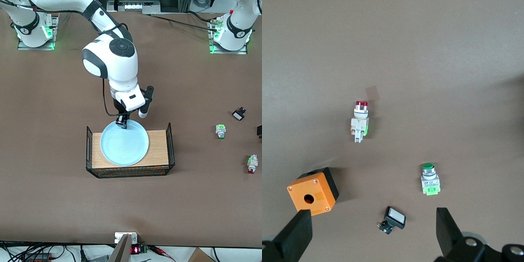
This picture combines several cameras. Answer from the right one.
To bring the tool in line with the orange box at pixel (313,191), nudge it left.
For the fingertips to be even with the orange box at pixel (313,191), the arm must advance 10.2 in.
